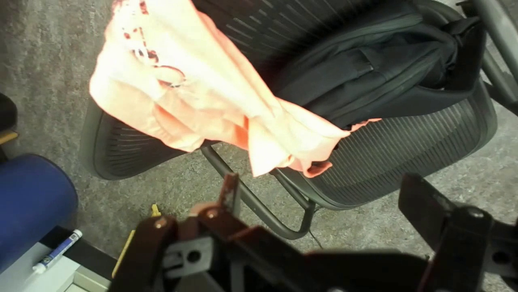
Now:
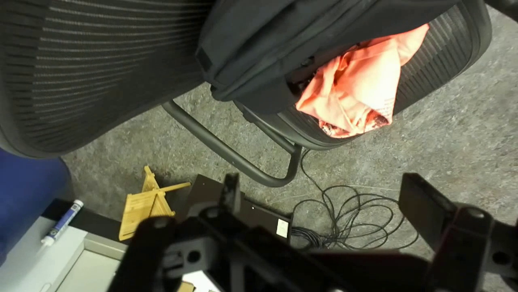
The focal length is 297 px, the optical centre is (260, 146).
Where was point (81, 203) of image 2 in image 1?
[80, 234]
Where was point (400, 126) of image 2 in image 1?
hidden
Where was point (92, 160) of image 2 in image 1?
[102, 191]
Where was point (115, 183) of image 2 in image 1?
[120, 217]
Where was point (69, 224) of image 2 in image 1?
[64, 253]
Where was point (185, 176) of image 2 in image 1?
hidden
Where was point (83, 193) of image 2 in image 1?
[85, 224]
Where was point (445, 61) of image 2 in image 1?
[455, 142]
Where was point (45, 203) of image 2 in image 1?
[46, 229]
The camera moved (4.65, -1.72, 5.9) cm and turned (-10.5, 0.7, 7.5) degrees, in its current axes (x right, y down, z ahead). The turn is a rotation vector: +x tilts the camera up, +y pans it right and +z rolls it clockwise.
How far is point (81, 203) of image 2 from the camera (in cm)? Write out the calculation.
Match in image 1: (80, 234)
Lens distortion: small
Without the rotation = (80, 234) rotated by (10.5, -0.7, -7.5) degrees = (92, 200)
Disparity in x = 92 - 81 = 11 px
Pixels from centre = 92 - 260 = -168 px
Depth = (focal length · move right - pixels from centre · move ahead) / disparity = (297 · 4.65 - (-168) · 5.9) / 11 = (1381.05 - (-991.2)) / 11 = 2372.25 / 11 = 215.7 cm
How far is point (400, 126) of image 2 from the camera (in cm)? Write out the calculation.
Match in image 1: hidden, so can't triangulate
Depth by eye ≈ 123.5 cm
